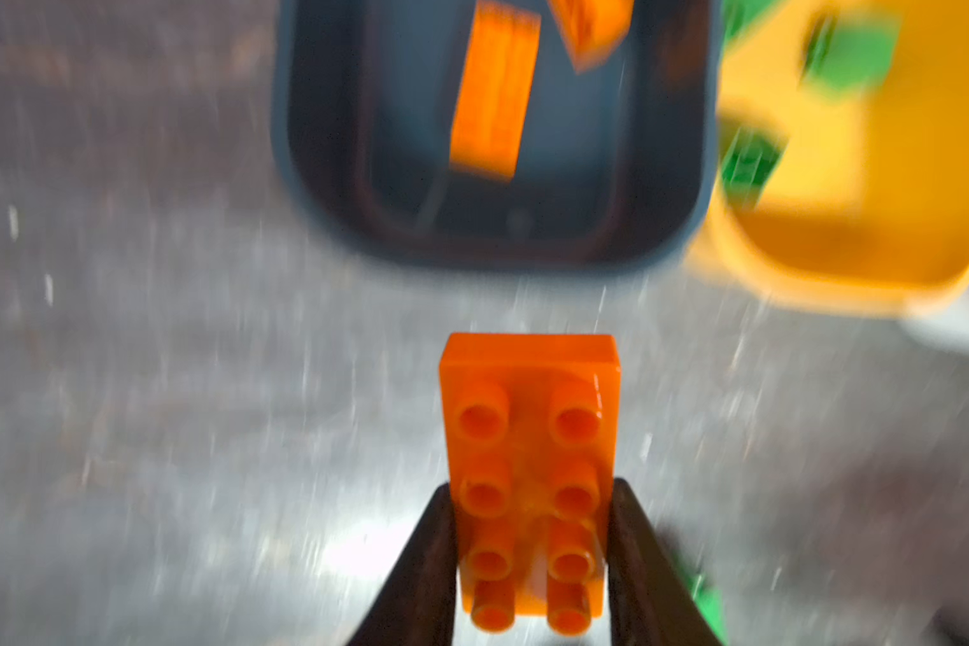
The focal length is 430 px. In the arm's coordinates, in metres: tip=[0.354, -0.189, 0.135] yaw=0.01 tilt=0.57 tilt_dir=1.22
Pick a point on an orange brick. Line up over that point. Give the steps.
Orange brick: pixel (528, 389)
Spot straight below the gripper: (527, 508)
Offset right in the image ≈ -0.004 m
Offset up in the image ≈ 0.028 m
Image right, in the arm's axes = (cos(yaw), sin(yaw)) = (cos(0.01), sin(0.01)) = (1.000, 0.010)
Image up, in the arm's axes = (-sin(yaw), cos(yaw)) = (-0.010, 1.000)
Move = offset right × image right + offset up × image up = -0.004 × (1.000, 0.010) + 0.028 × (-0.010, 1.000) = (-0.004, 0.028) m
New position = tip + move = (0.354, -0.189) + (-0.004, 0.028) = (0.350, -0.161) m
Distance to move = √((-0.004)² + 0.028²) = 0.028 m
Lined up already (within 0.02 m)? 0.028 ≥ 0.02, so no
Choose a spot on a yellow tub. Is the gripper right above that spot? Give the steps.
Yellow tub: pixel (863, 233)
Spot straight below the gripper: (527, 508)
Offset right in the image ≈ 0.239 m
Offset up in the image ≈ 0.076 m
Image right, in the arm's axes = (cos(yaw), sin(yaw)) = (cos(0.01), sin(0.01)) = (1.000, 0.010)
Image up, in the arm's axes = (-sin(yaw), cos(yaw)) = (-0.010, 1.000)
Move = offset right × image right + offset up × image up = 0.239 × (1.000, 0.010) + 0.076 × (-0.010, 1.000) = (0.238, 0.078) m
New position = tip + move = (0.354, -0.189) + (0.238, 0.078) = (0.592, -0.111) m
Distance to move = √(0.238² + 0.078²) = 0.250 m
Lined up (within 0.02 m)? 0.250 ≥ 0.02, so no
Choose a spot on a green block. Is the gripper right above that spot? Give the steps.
Green block: pixel (850, 48)
Spot straight below the gripper: (527, 508)
Offset right in the image ≈ 0.216 m
Offset up in the image ≈ 0.175 m
Image right, in the arm's axes = (cos(yaw), sin(yaw)) = (cos(0.01), sin(0.01)) = (1.000, 0.010)
Image up, in the arm's axes = (-sin(yaw), cos(yaw)) = (-0.010, 1.000)
Move = offset right × image right + offset up × image up = 0.216 × (1.000, 0.010) + 0.175 × (-0.010, 1.000) = (0.214, 0.177) m
New position = tip + move = (0.354, -0.189) + (0.214, 0.177) = (0.568, -0.012) m
Distance to move = √(0.214² + 0.177²) = 0.278 m
Lined up (within 0.02 m)? 0.278 ≥ 0.02, so no
